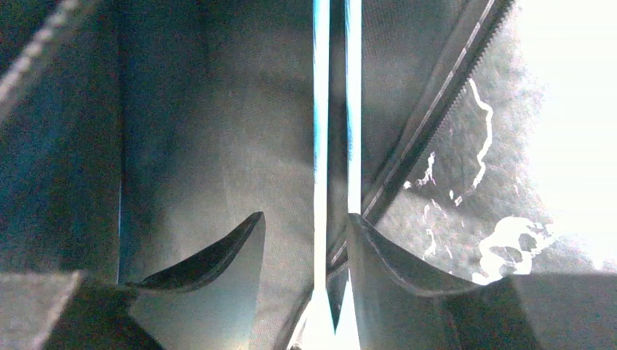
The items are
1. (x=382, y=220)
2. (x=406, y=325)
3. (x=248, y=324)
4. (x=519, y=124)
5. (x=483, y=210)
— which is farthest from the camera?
(x=382, y=220)

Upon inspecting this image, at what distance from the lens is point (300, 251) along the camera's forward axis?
8.95 inches

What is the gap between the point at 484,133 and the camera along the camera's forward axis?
0.141 meters

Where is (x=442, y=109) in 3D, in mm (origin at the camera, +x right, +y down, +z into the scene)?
(62, -32, 145)

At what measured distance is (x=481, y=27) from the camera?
12.5 cm

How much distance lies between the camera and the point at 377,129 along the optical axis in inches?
6.46

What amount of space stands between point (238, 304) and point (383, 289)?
44 mm

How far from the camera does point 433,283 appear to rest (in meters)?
0.068

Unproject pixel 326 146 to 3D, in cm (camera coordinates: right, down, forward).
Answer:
(1.0, -1.8, 18.0)

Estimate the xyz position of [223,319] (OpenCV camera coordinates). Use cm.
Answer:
(-2.1, 3.4, 7.6)

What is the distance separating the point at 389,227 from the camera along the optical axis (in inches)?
7.32

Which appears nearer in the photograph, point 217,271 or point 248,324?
point 217,271

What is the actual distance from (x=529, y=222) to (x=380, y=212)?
73 mm

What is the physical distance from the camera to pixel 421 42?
138 millimetres

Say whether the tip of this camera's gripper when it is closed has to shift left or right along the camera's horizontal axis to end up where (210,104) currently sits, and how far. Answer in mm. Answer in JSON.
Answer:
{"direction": "left", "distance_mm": 62}

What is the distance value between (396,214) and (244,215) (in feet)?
0.379

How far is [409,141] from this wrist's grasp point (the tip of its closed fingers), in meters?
0.066

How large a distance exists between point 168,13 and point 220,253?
152 millimetres

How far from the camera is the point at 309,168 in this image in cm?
19.3

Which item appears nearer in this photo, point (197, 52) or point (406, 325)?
point (406, 325)

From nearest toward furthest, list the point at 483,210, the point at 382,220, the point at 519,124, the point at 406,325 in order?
the point at 406,325, the point at 519,124, the point at 483,210, the point at 382,220

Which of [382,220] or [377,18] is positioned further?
[382,220]

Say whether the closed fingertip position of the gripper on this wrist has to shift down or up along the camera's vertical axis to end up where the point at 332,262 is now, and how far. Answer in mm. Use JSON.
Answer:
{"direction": "down", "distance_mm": 38}

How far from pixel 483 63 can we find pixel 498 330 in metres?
0.125

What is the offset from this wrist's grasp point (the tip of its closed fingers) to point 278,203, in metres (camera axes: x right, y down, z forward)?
(-0.020, -0.002, 0.068)

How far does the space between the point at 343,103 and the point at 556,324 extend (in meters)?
0.145

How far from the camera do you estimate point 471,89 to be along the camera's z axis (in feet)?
0.447
